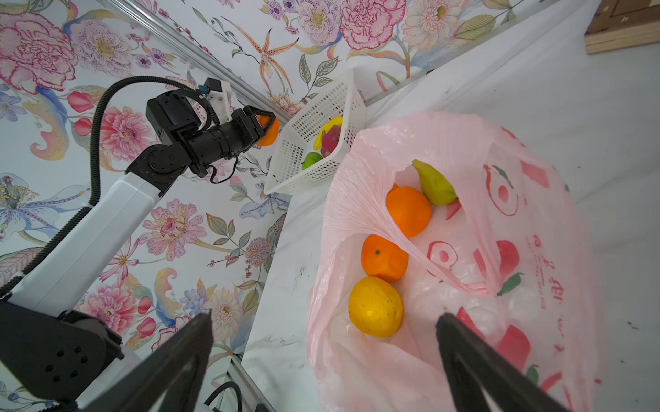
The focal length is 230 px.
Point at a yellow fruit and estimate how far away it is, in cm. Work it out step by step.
Pixel: (374, 302)
Edge pixels: (349, 298), (402, 315)
Apparent span = sqrt((402 - 349)^2 + (315 - 298)^2) = 56 px
True span: about 7.7 cm
Depth = focal length * true span / apparent span = 230 * 7.7 / 56 = 31.6 cm
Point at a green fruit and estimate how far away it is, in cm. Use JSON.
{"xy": [436, 186], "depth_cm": 33.6}
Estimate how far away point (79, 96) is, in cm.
54.8
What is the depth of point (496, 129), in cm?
17.4
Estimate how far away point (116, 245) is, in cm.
30.8
